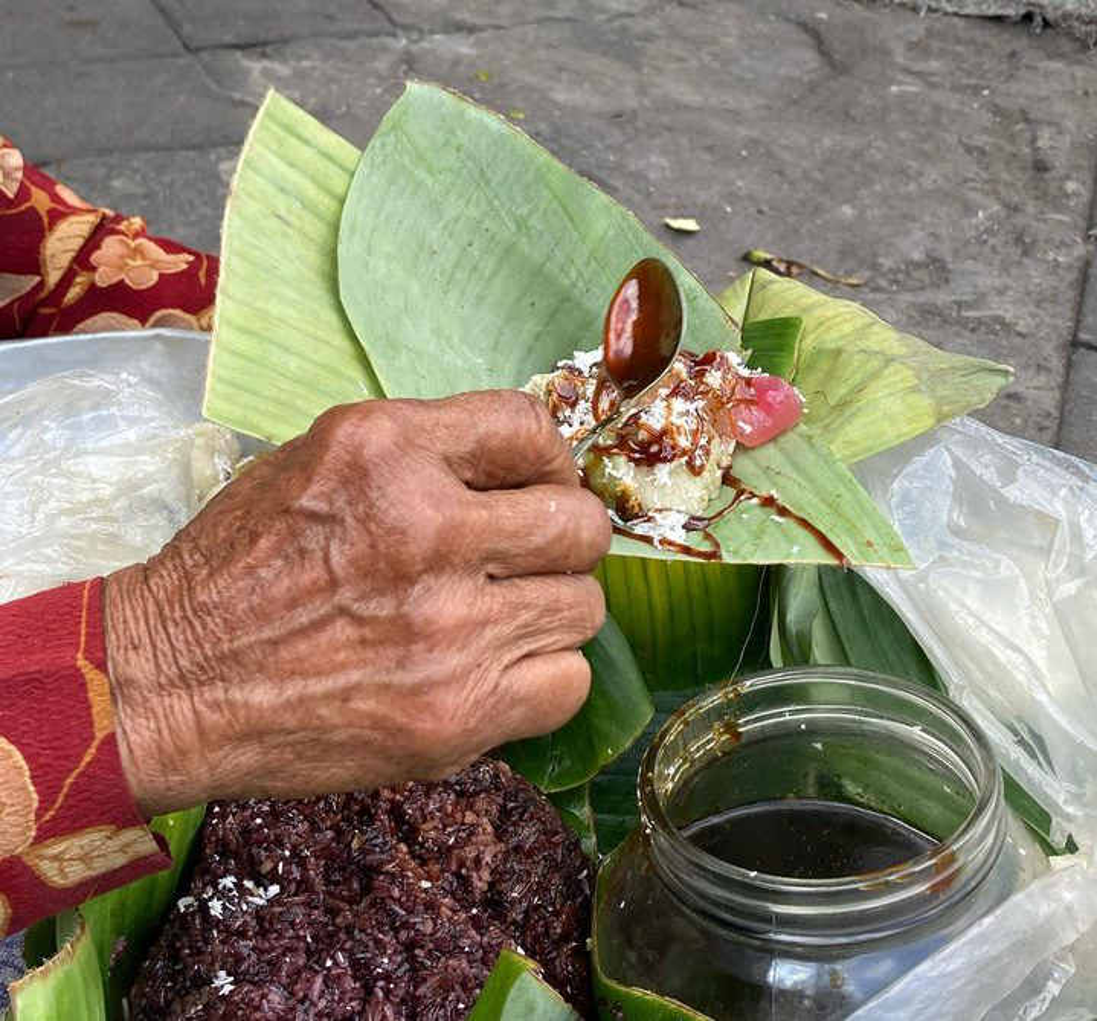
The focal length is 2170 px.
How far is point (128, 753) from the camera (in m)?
0.44
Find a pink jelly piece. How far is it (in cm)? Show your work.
Location: (765, 409)
Edge pixels: (736, 437), (794, 386)
Size in pixels = √((794 - 736)² + (437 - 386)²) = 77 px
True size ≈ 1.9 cm
Distance from the camera = focal length · true size / size in pixels = 2170 · 1.9 / 77 = 53.5 cm
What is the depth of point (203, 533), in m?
0.45
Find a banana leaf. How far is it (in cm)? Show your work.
Location: (540, 298)
Edge pixels: (362, 161), (907, 563)
Size in pixels = √((907 - 362)² + (563 - 161)²) = 677 px
True size ≈ 17.6 cm
Distance from the camera = focal length · true size / size in pixels = 2170 · 17.6 / 677 = 56.4 cm
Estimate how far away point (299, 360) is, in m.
0.53
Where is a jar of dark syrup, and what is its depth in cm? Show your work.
Location: (807, 847)
Edge pixels: (597, 939), (997, 765)
Size in pixels = √((997 - 597)² + (939 - 765)²) = 436 px
True size ≈ 9.4 cm
Distance from the camera = focal length · true size / size in pixels = 2170 · 9.4 / 436 = 46.8 cm
